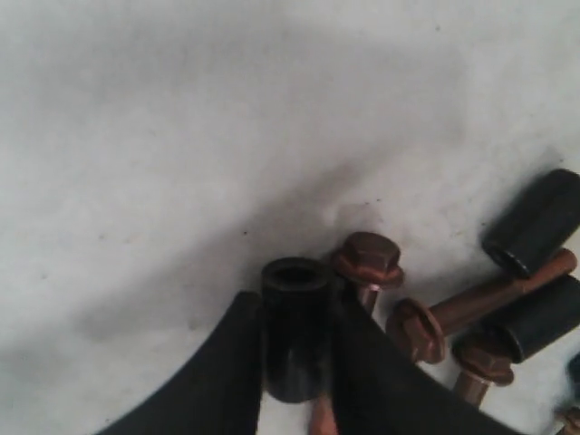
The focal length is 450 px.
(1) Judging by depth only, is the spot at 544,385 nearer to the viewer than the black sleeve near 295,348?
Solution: Nope
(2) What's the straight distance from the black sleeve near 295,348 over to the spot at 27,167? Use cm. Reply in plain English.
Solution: The 3D distance between the black sleeve near 295,348 and the spot at 27,167 comes to 7.4 cm.
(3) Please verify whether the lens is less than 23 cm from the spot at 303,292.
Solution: Yep
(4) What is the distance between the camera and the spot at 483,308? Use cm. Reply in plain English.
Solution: The z-distance from the camera to the spot at 483,308 is 14.9 cm.
